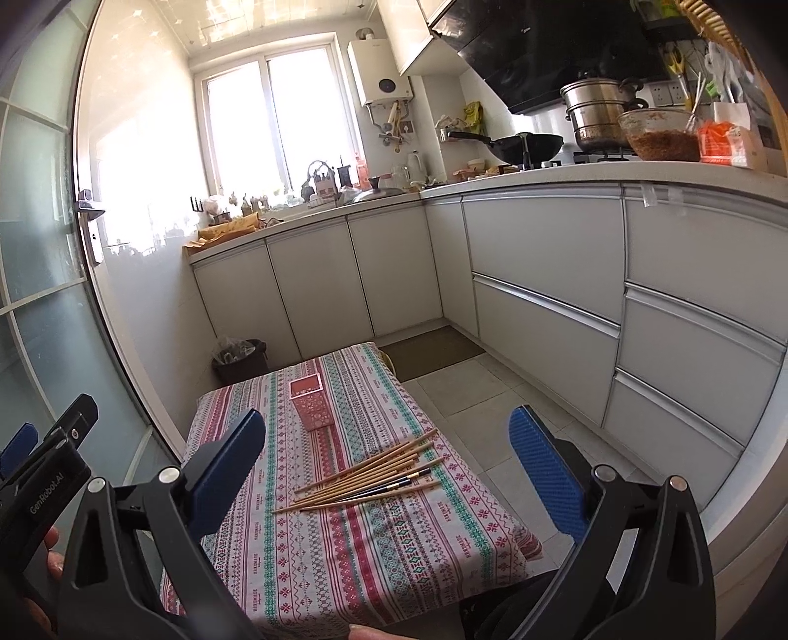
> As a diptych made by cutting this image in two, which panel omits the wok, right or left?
left
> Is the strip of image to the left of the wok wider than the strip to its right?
yes
